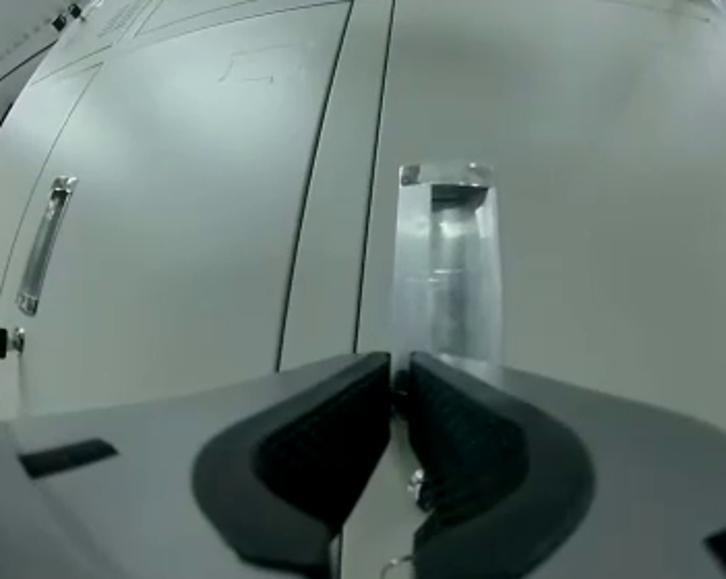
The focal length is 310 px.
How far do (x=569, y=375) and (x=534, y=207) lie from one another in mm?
69

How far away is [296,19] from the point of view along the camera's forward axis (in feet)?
0.558

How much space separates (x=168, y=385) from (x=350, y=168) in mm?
138

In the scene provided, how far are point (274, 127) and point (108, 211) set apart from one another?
0.130 meters

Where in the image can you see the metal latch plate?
[447,255]

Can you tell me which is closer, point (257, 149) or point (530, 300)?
point (530, 300)

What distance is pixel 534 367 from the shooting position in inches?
4.30

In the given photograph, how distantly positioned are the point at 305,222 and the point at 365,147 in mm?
47

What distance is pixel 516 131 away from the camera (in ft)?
0.403

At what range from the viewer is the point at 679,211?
99 millimetres

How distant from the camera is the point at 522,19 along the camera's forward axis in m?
0.130

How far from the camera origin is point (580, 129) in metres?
0.115

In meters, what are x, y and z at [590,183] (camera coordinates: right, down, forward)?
(0.102, -0.042, 0.112)

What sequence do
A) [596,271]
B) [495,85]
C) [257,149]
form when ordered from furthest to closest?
[257,149]
[495,85]
[596,271]

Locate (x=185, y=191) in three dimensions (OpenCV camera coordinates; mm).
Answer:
(-104, -51, 162)

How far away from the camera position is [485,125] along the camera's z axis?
127mm

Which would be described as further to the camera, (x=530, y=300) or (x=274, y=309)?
(x=274, y=309)

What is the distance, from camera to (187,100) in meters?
0.178
